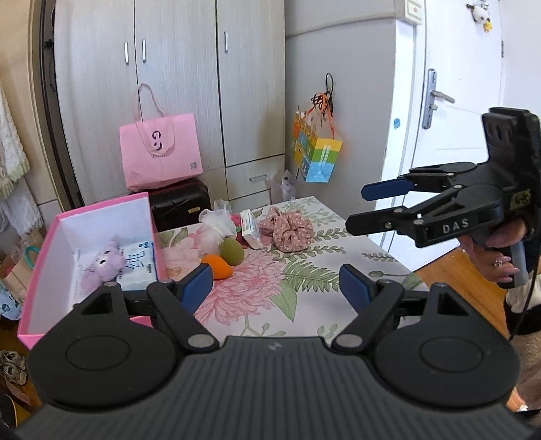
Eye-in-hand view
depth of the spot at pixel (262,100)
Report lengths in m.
Close to 1.148 m.

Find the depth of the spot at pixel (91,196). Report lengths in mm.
The depth is 911 mm.

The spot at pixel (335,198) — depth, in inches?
It's about 41.5 in away.

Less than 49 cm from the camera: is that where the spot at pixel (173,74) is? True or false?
false

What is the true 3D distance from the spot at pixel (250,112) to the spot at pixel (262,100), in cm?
Roughly 8.6 cm.

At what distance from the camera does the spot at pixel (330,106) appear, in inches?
The depth is 35.9 in.

